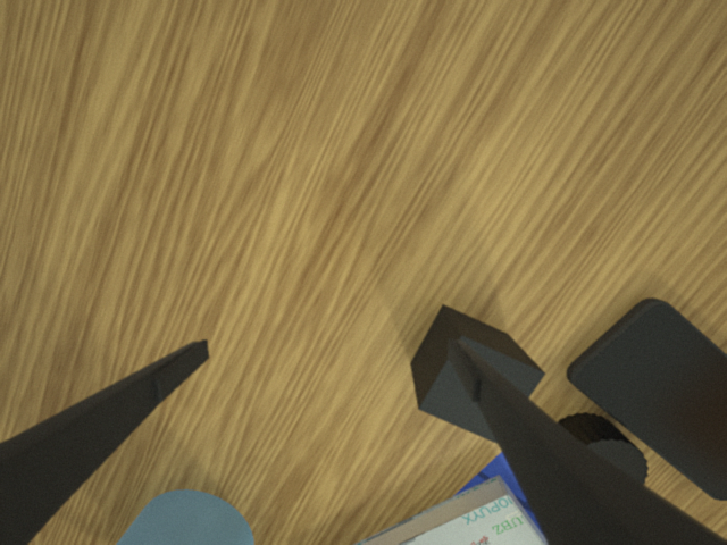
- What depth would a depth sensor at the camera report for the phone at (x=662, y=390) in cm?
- The depth is 17.8 cm.
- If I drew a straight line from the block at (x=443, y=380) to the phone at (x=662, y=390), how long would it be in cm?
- Around 14.1 cm, point to point.
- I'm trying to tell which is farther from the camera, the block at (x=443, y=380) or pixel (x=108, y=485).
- Pixel (x=108, y=485) is deeper.
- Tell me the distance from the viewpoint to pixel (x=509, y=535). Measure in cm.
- Depth: 20.0 cm.
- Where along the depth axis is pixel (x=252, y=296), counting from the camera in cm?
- Close to 18.7 cm.
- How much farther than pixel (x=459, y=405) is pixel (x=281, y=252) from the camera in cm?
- 3.2 cm.
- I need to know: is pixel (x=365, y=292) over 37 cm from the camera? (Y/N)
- N
